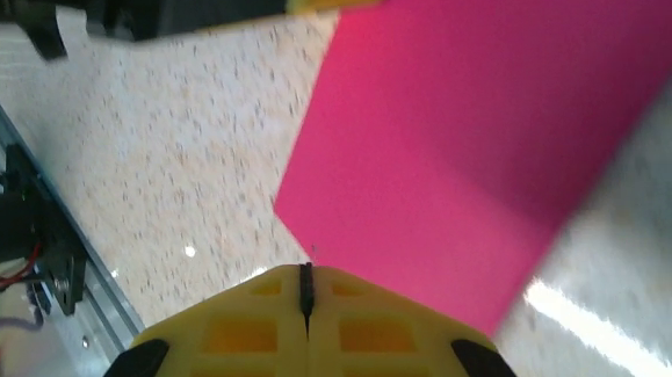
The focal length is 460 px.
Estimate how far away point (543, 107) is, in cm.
11.5
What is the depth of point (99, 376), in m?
0.352
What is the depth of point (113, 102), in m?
0.299
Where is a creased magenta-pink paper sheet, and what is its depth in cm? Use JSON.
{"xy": [477, 99], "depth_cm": 12.7}
